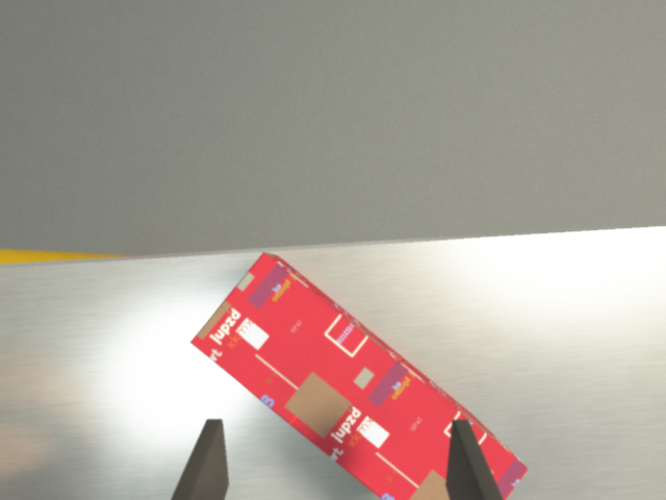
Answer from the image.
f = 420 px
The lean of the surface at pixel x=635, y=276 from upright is 90°.
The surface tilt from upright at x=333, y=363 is 90°.
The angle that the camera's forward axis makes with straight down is 3°.
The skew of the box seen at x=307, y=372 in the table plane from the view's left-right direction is 39°.
